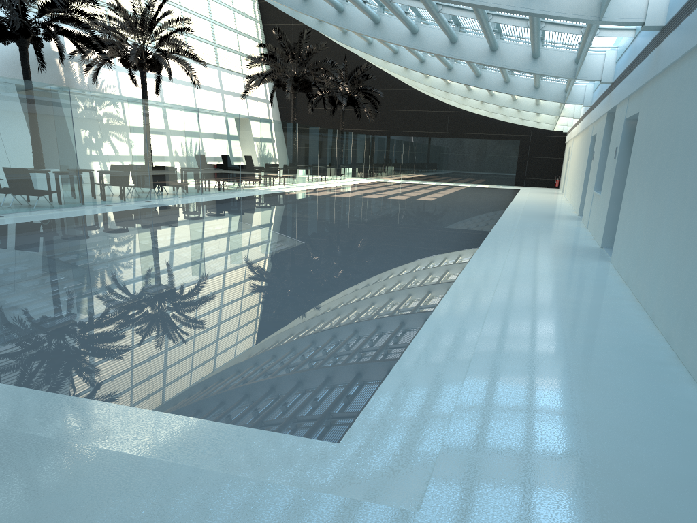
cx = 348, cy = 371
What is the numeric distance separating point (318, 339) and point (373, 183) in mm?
30380

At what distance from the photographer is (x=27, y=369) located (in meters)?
4.20

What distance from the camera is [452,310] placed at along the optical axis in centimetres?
632

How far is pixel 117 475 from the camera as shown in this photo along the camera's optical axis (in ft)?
9.26

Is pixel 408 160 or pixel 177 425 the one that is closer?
pixel 177 425

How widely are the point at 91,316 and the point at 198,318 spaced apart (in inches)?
38.7

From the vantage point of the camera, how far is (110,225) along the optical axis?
38.4 ft

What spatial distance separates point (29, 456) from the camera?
2.96 m

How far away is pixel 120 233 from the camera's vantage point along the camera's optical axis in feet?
35.1

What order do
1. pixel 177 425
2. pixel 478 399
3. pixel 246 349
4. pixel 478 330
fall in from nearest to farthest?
1. pixel 177 425
2. pixel 478 399
3. pixel 246 349
4. pixel 478 330

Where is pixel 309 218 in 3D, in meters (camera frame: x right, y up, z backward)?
(-0.95, 3.72, -14.44)

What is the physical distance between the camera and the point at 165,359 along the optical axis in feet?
14.8

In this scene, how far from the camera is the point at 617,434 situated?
349cm

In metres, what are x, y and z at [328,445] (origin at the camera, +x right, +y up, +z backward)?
(-0.11, -0.41, -3.30)

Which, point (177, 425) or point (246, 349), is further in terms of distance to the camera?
point (246, 349)

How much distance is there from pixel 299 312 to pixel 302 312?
0.09 ft

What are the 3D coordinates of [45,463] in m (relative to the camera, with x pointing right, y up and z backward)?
(-1.48, -0.45, -2.90)

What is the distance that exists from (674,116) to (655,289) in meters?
1.98

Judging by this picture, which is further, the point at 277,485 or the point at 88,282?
the point at 88,282

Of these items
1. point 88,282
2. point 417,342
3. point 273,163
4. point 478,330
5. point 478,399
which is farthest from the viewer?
point 273,163

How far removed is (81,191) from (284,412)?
13127mm

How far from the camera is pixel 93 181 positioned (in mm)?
14735

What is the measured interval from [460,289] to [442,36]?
947 cm
